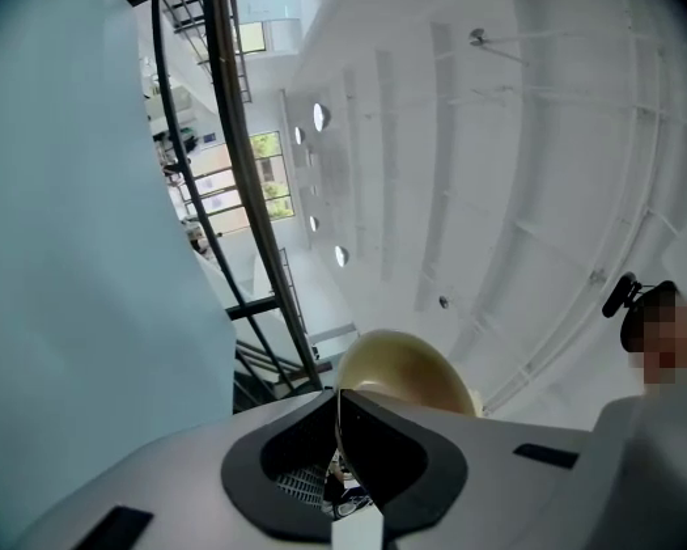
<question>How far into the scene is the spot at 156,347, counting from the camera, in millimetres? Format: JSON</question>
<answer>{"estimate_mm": 281}</answer>
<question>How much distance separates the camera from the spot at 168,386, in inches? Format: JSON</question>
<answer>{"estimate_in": 10.7}</answer>
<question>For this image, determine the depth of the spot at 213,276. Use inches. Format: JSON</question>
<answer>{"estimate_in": 85.5}</answer>
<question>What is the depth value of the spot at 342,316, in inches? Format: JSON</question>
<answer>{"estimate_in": 207.3}</answer>
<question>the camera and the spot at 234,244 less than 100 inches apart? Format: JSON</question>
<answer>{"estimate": false}</answer>
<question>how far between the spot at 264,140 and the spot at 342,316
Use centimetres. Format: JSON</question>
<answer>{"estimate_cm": 676.7}</answer>
